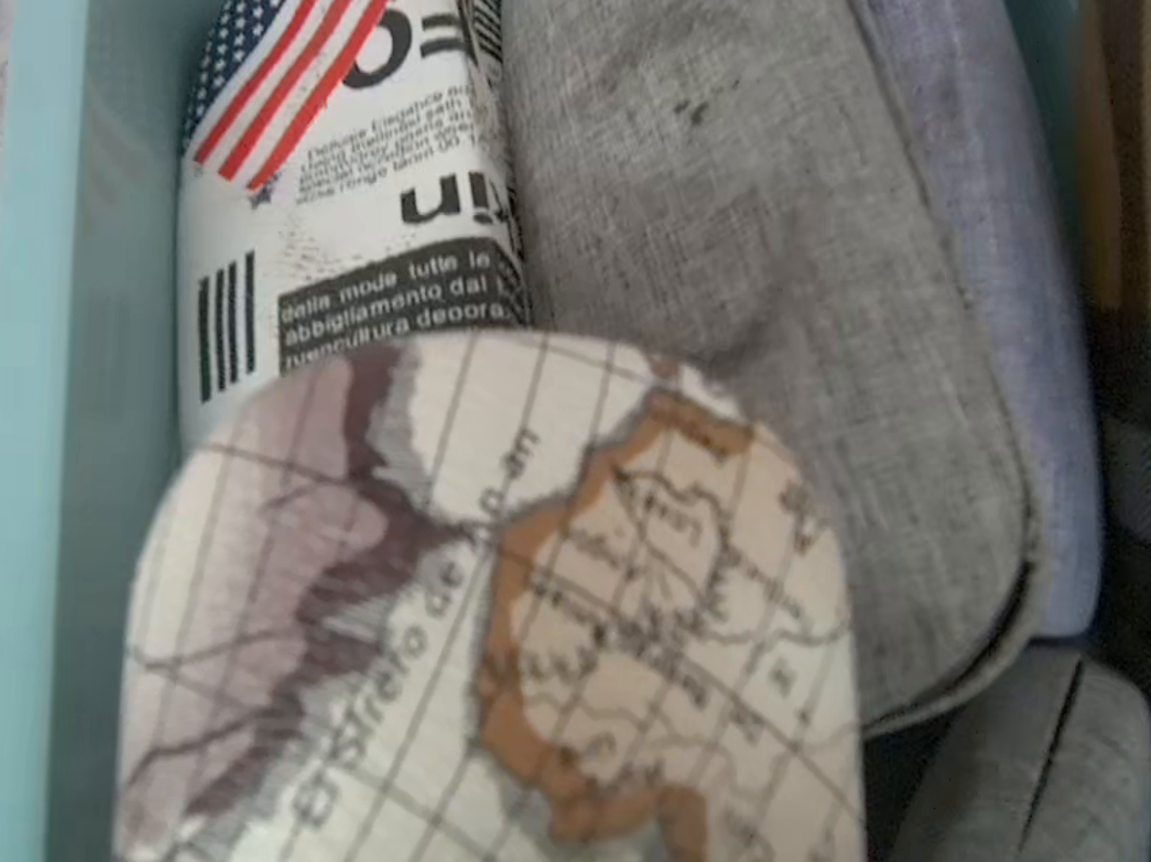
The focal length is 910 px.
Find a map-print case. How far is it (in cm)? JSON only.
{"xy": [480, 782], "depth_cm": 6.3}
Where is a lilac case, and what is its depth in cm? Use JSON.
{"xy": [956, 122], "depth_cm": 14.9}
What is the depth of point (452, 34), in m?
0.164
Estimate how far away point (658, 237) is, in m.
0.136
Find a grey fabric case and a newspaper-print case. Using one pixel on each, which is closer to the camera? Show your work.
Grey fabric case: at (746, 221), depth ≈ 12.8 cm
Newspaper-print case: at (351, 194), depth ≈ 15.0 cm
Compare the depths: 12.8 < 15.0
Closer: grey fabric case
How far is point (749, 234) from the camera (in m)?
0.127
